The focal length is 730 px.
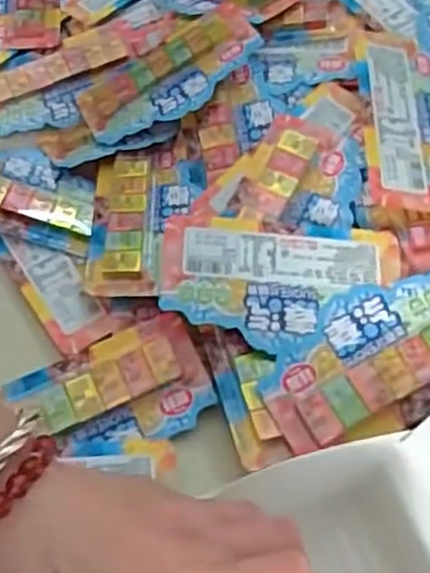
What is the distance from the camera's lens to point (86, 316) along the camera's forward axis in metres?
0.481

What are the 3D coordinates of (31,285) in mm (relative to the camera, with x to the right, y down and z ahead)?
(-124, -1, 487)

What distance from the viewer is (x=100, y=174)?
0.530 m

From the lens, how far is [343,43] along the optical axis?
538 mm

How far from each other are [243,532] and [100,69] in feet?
1.289

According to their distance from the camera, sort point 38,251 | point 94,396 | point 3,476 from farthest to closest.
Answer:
point 38,251
point 94,396
point 3,476

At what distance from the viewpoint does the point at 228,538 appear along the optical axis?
11.84 inches

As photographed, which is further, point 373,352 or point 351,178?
point 351,178

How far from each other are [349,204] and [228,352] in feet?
0.426

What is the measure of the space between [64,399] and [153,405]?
54mm

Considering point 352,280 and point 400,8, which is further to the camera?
point 400,8

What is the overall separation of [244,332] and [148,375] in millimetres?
63

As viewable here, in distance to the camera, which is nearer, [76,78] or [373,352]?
[373,352]

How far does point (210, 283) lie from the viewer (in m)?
0.452

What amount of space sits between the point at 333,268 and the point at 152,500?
0.690 ft

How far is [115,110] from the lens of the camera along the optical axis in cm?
54.1

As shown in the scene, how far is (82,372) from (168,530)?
0.580 ft

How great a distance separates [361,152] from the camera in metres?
0.504

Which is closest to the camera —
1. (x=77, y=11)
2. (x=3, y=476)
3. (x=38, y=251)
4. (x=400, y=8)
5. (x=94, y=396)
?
(x=3, y=476)

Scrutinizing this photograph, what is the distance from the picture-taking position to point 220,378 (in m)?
0.460

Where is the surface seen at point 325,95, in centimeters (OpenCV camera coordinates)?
(8.1, -13.9, 52.4)

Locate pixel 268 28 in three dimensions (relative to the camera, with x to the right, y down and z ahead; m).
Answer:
(0.042, -0.198, 0.541)

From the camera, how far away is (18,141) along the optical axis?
1.805 feet
